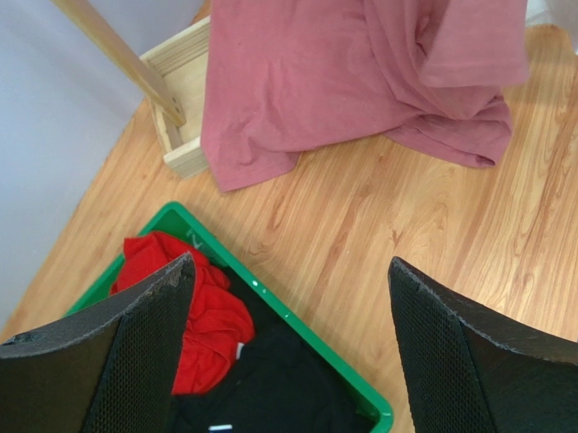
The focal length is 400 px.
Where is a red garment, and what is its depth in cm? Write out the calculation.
Location: (343, 64)
Opposite edges: (206, 89), (500, 89)
Size in the image = 500 - 206 = 294 px
True size ≈ 38.2 cm
Distance = focal length × true size / size in the image = 400 × 38.2 / 294 = 52.0 cm
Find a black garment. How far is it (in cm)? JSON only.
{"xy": [280, 395], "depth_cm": 41.8}
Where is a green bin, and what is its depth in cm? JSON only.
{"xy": [173, 221], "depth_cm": 53.9}
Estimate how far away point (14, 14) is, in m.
0.504
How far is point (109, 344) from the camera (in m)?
0.080
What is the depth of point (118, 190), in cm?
64.9
